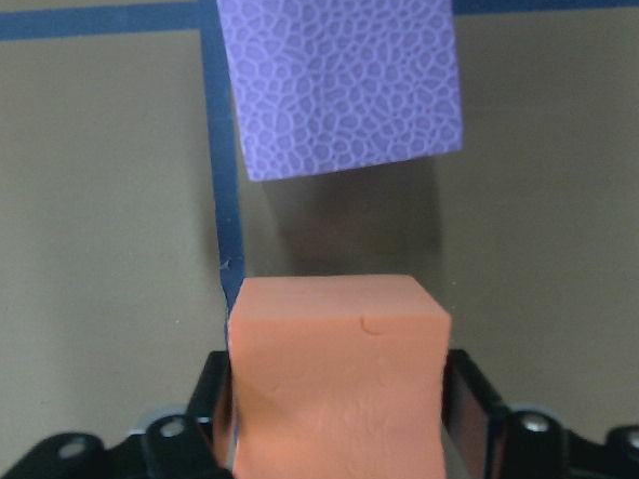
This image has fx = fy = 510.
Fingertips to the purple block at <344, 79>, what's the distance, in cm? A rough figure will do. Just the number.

9

